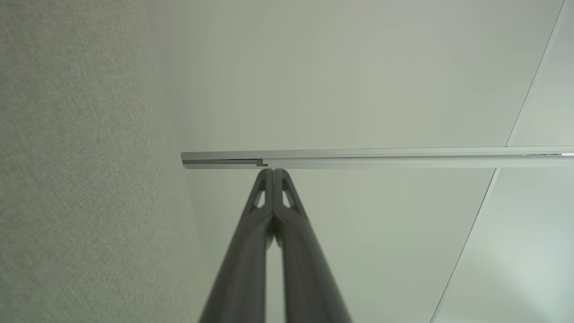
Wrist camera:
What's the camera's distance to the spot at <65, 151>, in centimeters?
16.3 centimeters

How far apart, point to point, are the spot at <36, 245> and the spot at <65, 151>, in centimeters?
6.4 centimeters

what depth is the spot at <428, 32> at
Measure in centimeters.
50.7 centimeters

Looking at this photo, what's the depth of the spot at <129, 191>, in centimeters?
23.6 centimeters

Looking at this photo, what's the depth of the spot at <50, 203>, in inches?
5.9 inches

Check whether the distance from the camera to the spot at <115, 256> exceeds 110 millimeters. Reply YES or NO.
YES

